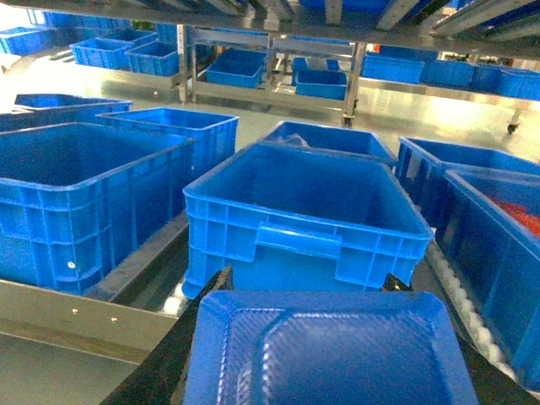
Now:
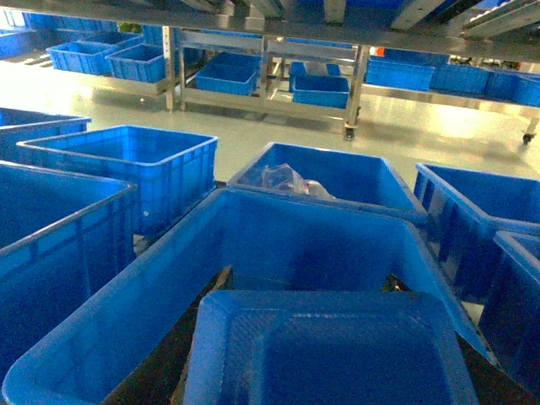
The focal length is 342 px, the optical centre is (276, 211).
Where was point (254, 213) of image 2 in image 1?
[276, 160]
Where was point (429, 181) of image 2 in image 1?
[407, 148]
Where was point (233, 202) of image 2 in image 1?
[261, 152]
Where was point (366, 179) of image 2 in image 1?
[359, 150]
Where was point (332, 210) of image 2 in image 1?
[330, 157]
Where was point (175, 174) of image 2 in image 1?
[212, 140]
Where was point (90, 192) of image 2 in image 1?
[160, 144]
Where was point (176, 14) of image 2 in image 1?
[208, 17]
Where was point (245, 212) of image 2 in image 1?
[269, 159]
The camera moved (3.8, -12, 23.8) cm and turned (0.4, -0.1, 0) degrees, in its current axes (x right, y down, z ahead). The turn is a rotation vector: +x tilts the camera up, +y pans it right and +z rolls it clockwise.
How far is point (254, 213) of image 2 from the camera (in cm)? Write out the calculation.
Match in image 1: (276, 160)
Lens distortion: small
Without the rotation = (276, 160) rotated by (-0.4, 0.1, 0) degrees = (277, 162)
Disparity in y = 162 - 213 = -51 px
Pixels from centre = 162 - 211 = -49 px
Depth = (focal length × move down - pixels from centre × move ahead) / disparity = (342 × (-12) - (-49) × 23.8) / (-51) = (-4104 - (-1166.2)) / (-51) = -2937.8 / (-51) = 57.6 cm
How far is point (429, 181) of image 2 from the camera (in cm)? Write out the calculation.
Match in image 1: (407, 148)
Lens distortion: small
Without the rotation = (407, 148) rotated by (-0.4, 0.1, 0) degrees = (408, 150)
Disparity in y = 150 - 181 = -31 px
Pixels from centre = 150 - 211 = -61 px
Depth = (focal length × move down - pixels from centre × move ahead) / disparity = (342 × (-12) - (-61) × 23.8) / (-31) = (-4104 - (-1451.8)) / (-31) = -2652.2 / (-31) = 85.6 cm
